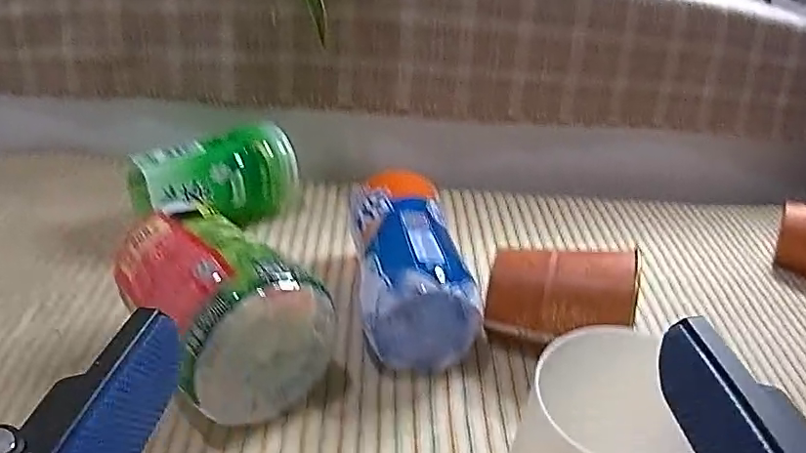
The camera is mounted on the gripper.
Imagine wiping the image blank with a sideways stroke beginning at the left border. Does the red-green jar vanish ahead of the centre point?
yes

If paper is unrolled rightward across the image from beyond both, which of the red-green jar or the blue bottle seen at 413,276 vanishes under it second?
the blue bottle

